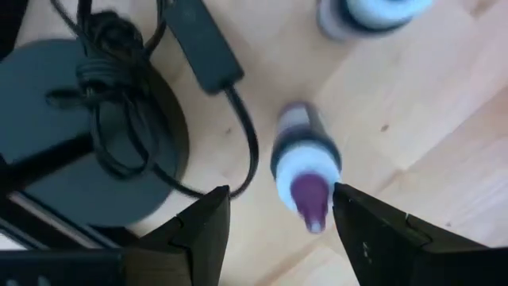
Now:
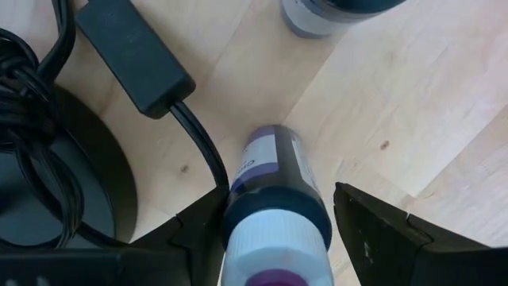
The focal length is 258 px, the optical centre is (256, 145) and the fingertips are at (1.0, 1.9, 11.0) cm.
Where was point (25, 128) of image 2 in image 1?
[132, 90]
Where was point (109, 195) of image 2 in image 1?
[174, 144]
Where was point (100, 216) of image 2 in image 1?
[167, 160]
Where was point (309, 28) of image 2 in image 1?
[336, 34]
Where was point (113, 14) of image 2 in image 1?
[192, 15]
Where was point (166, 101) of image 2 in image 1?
[221, 84]
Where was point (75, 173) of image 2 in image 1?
[152, 125]
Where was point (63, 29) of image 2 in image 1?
[160, 21]
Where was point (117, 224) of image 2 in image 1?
[177, 167]
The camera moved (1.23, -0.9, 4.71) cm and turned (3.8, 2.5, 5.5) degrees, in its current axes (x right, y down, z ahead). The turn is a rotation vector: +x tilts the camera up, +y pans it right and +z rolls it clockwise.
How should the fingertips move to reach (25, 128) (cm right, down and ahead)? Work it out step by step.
Same point in image 1: (132, 90)
Lens distortion: small
With the camera's turn undone = (132, 90) rotated by (-3.8, -2.5, -5.5) degrees = (115, 119)
Shift in x = 115 - 25 = 90 px
Pixels from centre = 115 - 256 = -141 px
Depth = (focal length * move right - pixels from centre * move ahead) / shift = (258 * 1.23 - (-141) * 4.71) / 90 = (317.34 - (-664.11)) / 90 = 981.45 / 90 = 10.9 cm
Right of the camera = (x - centre x) * depth / focal length = (25 - 256) * 10.9 / 258 = -9.8 cm
Down from the camera = (y - centre y) * depth / focal length = (128 - 145) * 10.9 / 258 = -0.7 cm
From the fingertips = (right, down, depth) - fingertips = (-9.8, -0.7, 10.9) - (1.0, 1.9, 11.0) = (-10.8, -2.6, -0.1) cm
Between the fingers? no
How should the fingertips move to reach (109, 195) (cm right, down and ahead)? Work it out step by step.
Same point in image 1: (174, 144)
Lens distortion: small
With the camera's turn undone = (174, 144) rotated by (-3.8, -2.5, -5.5) degrees = (162, 170)
Shift in x = 162 - 109 = 53 px
Pixels from centre = 162 - 256 = -94 px
Depth = (focal length * move right - pixels from centre * move ahead) / shift = (258 * 1.23 - (-94) * 4.71) / 53 = (317.34 - (-442.74)) / 53 = 760.08 / 53 = 14.3 cm
Right of the camera = (x - centre x) * depth / focal length = (109 - 256) * 14.3 / 258 = -8.1 cm
Down from the camera = (y - centre y) * depth / focal length = (195 - 145) * 14.3 / 258 = 2.8 cm
From the fingertips = (right, down, depth) - fingertips = (-8.1, 2.8, 14.3) - (1.0, 1.9, 11.0) = (-9.1, 0.9, 3.3) cm
Between the fingers? no
